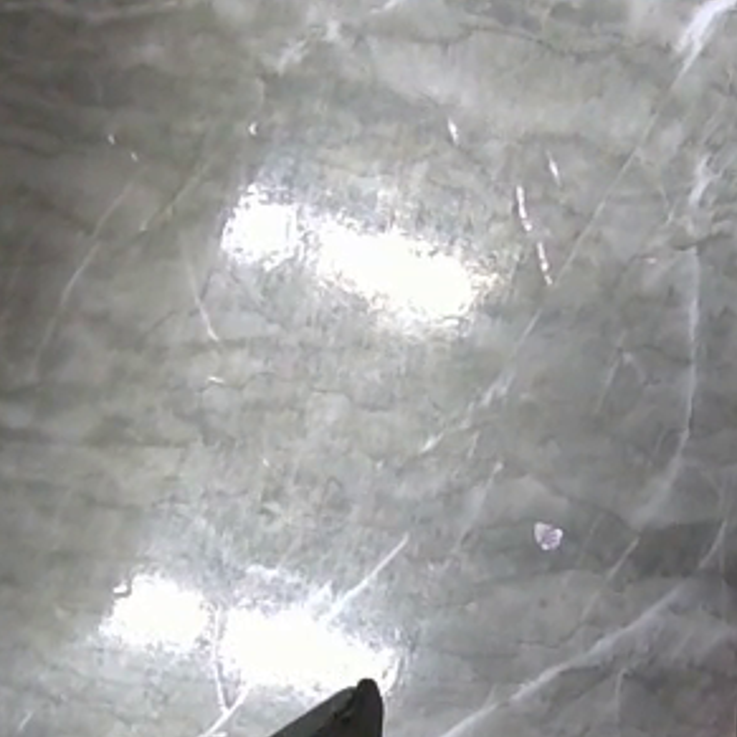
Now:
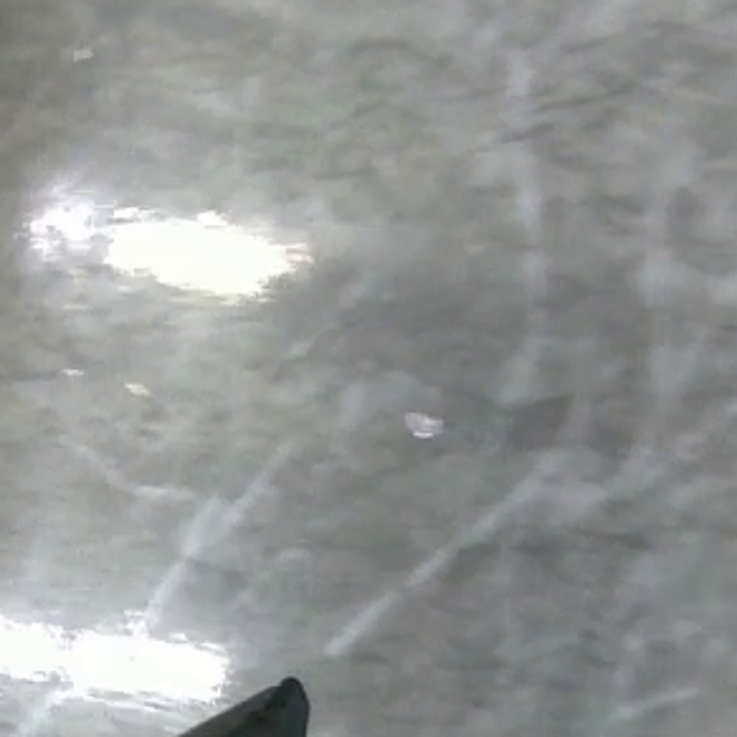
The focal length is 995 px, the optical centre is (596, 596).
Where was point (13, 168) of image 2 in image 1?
[172, 237]
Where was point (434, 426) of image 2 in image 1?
[559, 539]
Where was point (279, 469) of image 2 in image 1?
[393, 565]
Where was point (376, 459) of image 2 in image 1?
[492, 566]
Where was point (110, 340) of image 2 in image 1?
[243, 416]
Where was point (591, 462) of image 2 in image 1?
[724, 596]
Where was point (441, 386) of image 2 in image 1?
[572, 497]
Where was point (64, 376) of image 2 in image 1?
[194, 446]
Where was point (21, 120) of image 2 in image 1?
[186, 190]
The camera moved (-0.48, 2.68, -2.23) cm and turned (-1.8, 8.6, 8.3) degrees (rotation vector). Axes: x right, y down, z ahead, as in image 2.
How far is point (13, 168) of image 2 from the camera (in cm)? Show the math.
In image 1: (172, 237)
Lens distortion: too large to triangulate
Depth ~ 22.0 cm
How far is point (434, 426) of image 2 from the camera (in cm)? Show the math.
In image 1: (559, 539)
Lens distortion: small
Corrected for the turn = (559, 539) rotated by (1.8, -8.6, -8.3) degrees = (397, 523)
Shift in y = 523 - 426 = 97 px
Pixels from centre = 523 - 596 = -73 px
Depth = (focal length * move down - pixels from centre * move ahead) / shift = (995 * 2.68 - (-73) * (-2.23)) / 97 = (2666.6 - 162.79) / 97 = 2503.81 / 97 = 25.8 cm
